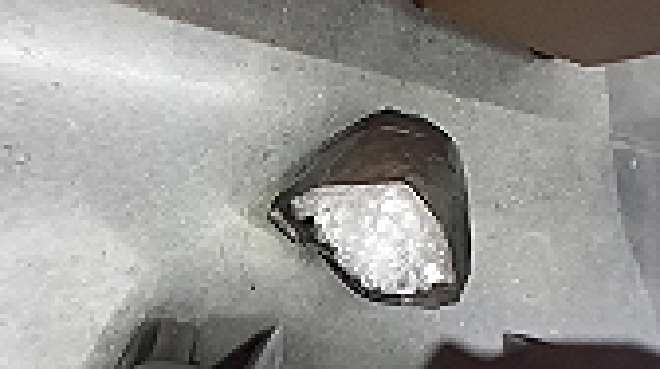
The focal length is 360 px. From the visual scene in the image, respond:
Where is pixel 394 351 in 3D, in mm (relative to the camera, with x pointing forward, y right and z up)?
(793, 145, -372)

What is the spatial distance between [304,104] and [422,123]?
0.226 metres

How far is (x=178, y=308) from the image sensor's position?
587mm

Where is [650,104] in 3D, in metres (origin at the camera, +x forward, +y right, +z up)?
(1.332, 1.199, 0.302)

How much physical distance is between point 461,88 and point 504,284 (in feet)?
1.778

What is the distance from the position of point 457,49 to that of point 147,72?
0.679 meters

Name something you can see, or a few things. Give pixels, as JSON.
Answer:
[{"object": "dark trash bag", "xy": [386, 147]}]

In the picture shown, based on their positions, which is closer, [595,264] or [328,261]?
[328,261]

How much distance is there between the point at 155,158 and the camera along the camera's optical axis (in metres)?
0.572

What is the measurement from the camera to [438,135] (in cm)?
58.8

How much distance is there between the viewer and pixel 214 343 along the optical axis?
2.004ft

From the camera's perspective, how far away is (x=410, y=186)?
43.3cm

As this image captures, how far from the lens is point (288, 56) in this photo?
26.19 inches

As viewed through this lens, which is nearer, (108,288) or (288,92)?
(108,288)

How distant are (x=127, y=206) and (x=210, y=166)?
13.8cm

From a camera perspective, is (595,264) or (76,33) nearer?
(76,33)

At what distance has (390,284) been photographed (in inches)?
20.03

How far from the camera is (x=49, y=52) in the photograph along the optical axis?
50.7cm
